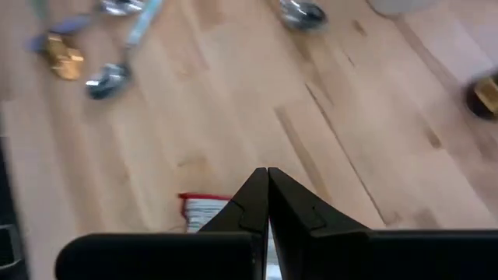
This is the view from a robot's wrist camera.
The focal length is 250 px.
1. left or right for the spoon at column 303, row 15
right
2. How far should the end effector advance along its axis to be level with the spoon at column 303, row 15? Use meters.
0.206 m
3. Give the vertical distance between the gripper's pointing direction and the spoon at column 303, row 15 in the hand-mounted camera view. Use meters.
up by 0.083 m
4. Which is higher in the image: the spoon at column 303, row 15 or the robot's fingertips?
the spoon at column 303, row 15
